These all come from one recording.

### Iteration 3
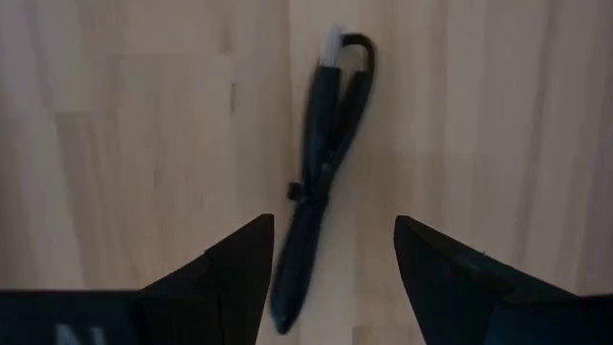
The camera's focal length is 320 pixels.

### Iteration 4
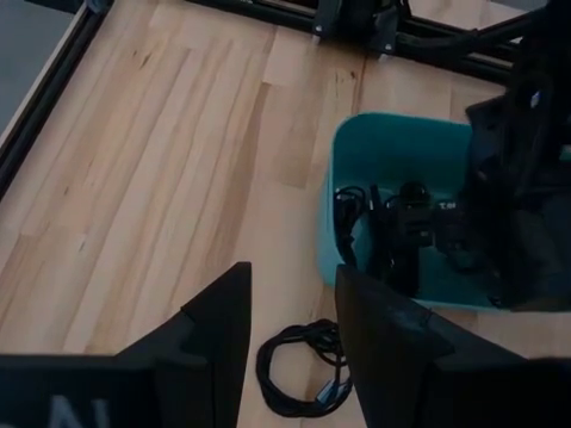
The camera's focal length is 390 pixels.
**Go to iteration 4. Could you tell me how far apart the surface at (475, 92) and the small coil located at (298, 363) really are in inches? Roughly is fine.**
19 inches

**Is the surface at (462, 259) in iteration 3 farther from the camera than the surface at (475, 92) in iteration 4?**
no

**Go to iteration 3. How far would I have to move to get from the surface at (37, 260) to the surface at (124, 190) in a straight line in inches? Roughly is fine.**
2 inches

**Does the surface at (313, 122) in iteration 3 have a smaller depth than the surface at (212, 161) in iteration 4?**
yes

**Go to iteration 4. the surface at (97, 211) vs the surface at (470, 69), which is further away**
the surface at (470, 69)

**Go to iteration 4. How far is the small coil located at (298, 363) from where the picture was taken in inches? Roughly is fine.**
16 inches

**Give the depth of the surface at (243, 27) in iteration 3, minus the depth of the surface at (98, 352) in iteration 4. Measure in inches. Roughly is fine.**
-10 inches

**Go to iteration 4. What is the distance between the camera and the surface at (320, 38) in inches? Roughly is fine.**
24 inches

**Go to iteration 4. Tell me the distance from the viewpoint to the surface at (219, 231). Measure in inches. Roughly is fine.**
18 inches

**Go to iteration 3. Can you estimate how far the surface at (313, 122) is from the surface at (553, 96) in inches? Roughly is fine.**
4 inches

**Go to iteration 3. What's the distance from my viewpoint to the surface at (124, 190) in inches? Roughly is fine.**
5 inches

